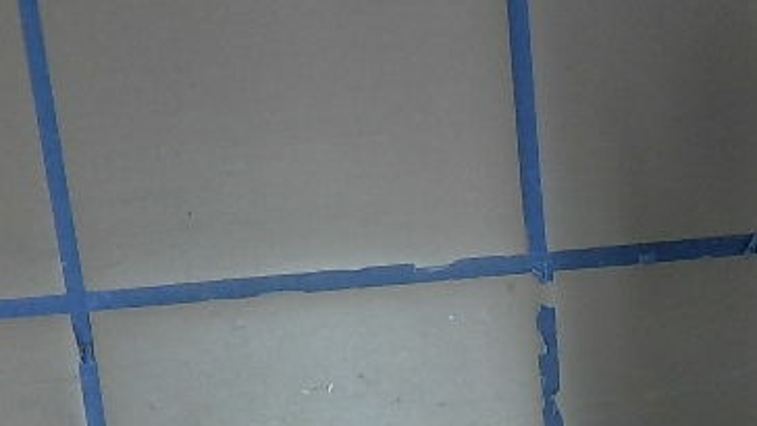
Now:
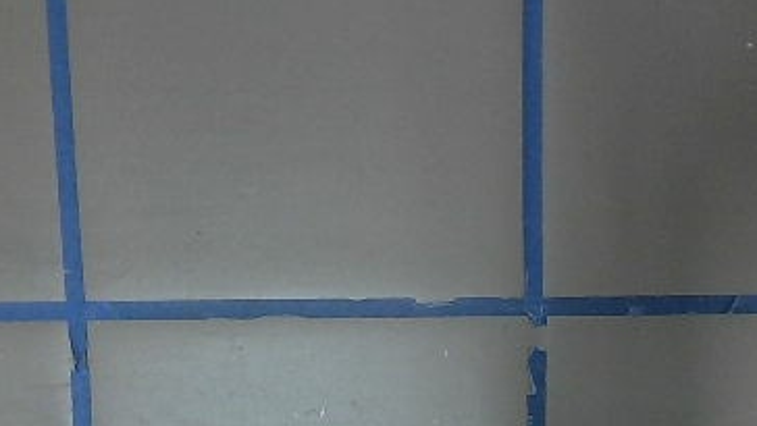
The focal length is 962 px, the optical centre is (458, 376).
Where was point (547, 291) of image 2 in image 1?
[552, 246]
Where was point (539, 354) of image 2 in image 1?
[548, 311]
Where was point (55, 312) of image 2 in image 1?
[57, 306]
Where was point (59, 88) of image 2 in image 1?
[37, 77]
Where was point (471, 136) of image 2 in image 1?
[459, 88]
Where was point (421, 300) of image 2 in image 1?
[420, 265]
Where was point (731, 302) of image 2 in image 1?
[748, 241]
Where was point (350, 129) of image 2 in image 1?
[333, 93]
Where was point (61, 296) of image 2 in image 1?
[61, 289]
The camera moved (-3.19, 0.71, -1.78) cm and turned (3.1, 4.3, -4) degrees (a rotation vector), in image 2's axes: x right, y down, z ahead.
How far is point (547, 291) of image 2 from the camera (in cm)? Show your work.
Match in image 1: (552, 246)
Lens distortion: small
With the camera's turn undone = (552, 246) rotated by (-3.1, -4.3, 4) degrees = (486, 303)
Parallax in x = 486 - 547 = -61 px
Pixels from centre = 486 - 458 = 28 px
Depth = (focal length · move right - pixels from centre · move ahead) / parallax = (962 · (-3.19) - 28 · (-1.78)) / (-61) = (-3068.78 - (-49.84)) / (-61) = -3018.94 / (-61) = 49.5 cm
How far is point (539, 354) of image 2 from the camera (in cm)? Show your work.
Match in image 1: (548, 311)
Lens distortion: small
With the camera's turn undone = (548, 311) rotated by (-3.1, -4.3, 4) degrees = (478, 367)
Parallax in x = 478 - 539 = -61 px
Pixels from centre = 478 - 458 = 20 px
Depth = (focal length · move right - pixels from centre · move ahead) / parallax = (962 · (-3.19) - 20 · (-1.78)) / (-61) = (-3068.78 - (-35.6)) / (-61) = -3033.18 / (-61) = 49.7 cm
